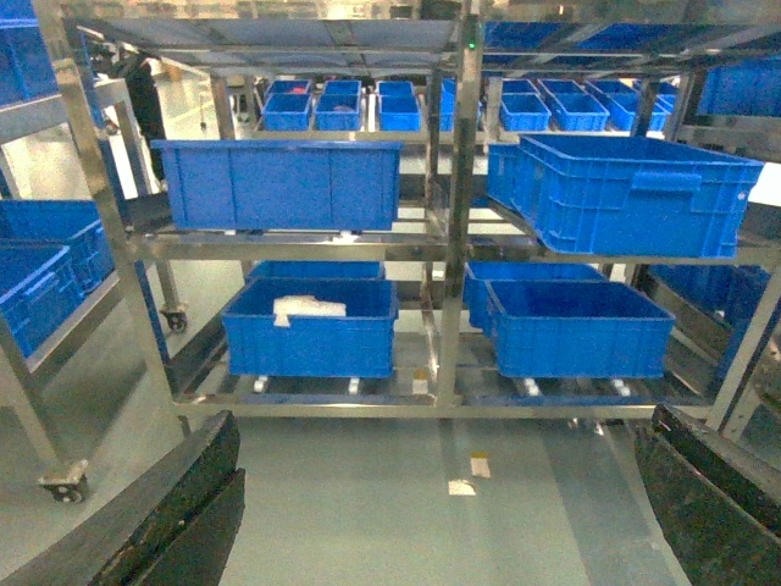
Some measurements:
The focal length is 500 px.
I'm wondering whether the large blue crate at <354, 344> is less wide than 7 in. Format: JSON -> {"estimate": false}
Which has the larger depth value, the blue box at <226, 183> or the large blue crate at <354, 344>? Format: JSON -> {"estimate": "large blue crate"}
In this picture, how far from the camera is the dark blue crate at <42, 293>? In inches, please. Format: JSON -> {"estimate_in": 44.8}
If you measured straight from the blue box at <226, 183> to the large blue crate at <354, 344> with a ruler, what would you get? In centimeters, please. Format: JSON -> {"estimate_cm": 47.9}
